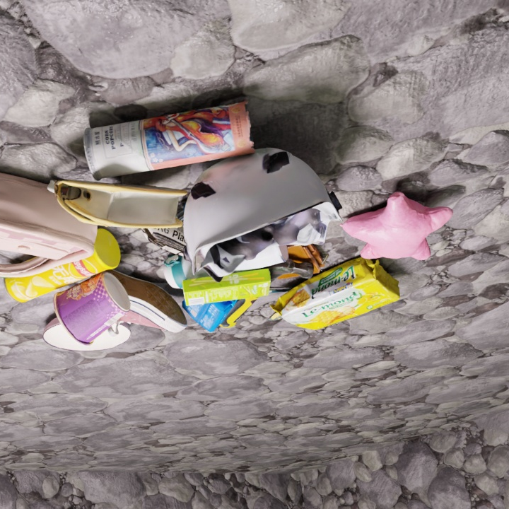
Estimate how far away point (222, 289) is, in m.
1.163
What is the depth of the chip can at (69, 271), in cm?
112.9
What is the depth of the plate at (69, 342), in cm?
143.1
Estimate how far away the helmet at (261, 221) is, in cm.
92.2
